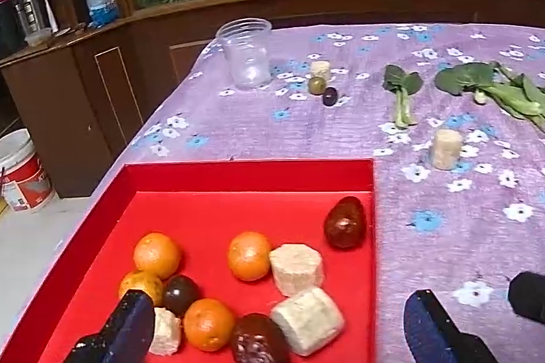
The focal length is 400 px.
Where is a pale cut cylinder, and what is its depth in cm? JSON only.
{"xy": [297, 269], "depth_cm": 25.1}
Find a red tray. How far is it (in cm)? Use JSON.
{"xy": [166, 177], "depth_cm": 36.6}
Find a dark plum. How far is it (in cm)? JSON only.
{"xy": [180, 293], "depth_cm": 25.1}
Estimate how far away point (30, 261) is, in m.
1.42
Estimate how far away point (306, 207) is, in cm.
33.2
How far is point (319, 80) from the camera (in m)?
0.49
